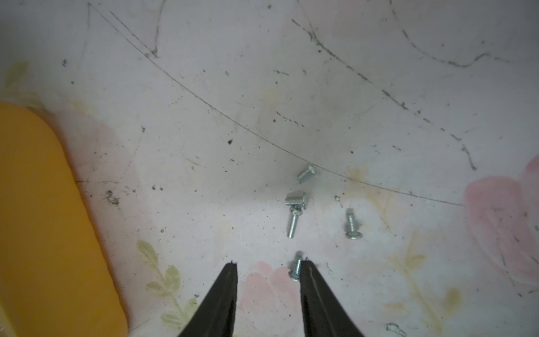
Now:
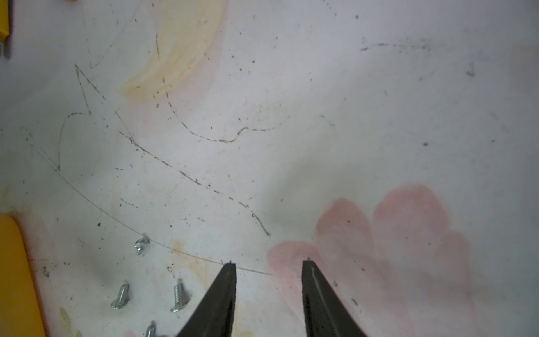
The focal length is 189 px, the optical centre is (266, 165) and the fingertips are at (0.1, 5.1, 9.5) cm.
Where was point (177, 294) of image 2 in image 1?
[352, 222]
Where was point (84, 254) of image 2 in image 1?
[194, 177]
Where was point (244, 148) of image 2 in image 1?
[478, 77]
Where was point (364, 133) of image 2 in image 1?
out of view
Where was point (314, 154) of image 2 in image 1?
out of view
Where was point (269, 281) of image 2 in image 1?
[459, 211]
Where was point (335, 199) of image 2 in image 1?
out of view
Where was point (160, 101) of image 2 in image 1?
out of view
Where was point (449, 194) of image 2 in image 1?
out of view
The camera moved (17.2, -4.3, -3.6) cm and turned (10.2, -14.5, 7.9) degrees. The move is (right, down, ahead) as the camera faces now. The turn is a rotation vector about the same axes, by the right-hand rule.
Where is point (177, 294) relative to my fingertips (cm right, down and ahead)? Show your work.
Match in image 1: (352, 222)
Lens distortion: small
Without the rotation = (352, 222) rotated by (-10.2, 14.5, -7.9) degrees = (441, 256)
Parallax in x = 441 − 177 = 264 px
Pixels from centre = 441 − 266 = 175 px
Depth = (focal length × move right − pixels from centre × move ahead) ÷ parallax = (189 × 17.2 − 175 × (-3.6)) ÷ 264 = (3250.8 − (-630)) ÷ 264 = 3880.8 ÷ 264 = 14.7 cm
Right of the camera ≈ -7.0 cm
Down from the camera ≈ 9.4 cm
Offset = (right, down, depth) − fingertips = (-7.0, 9.4, 14.7) − (0.1, 5.1, 9.5) = (-7.1, 4.3, 5.2) cm
Between the fingers? no
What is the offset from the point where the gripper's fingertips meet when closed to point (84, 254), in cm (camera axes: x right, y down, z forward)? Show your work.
Match in image 1: (194, 177)
Lens distortion: small
Without the rotation = (194, 177) rotated by (-10.2, 14.5, -7.9) degrees = (248, 216)
Parallax in x = 248 − 84 = 164 px
Pixels from centre = 248 − 266 = -18 px
Depth = (focal length × move right − pixels from centre × move ahead) ÷ parallax = (189 × 17.2 − (-18) × (-3.6)) ÷ 164 = (3250.8 − 64.8) ÷ 164 = 3186 ÷ 164 = 19.4 cm
Right of the camera ≈ -18.7 cm
Down from the camera ≈ 8.6 cm
Offset = (right, down, depth) − fingertips = (-18.7, 8.6, 19.4) − (0.1, 5.1, 9.5) = (-18.8, 3.5, 9.9) cm
Between the fingers? no
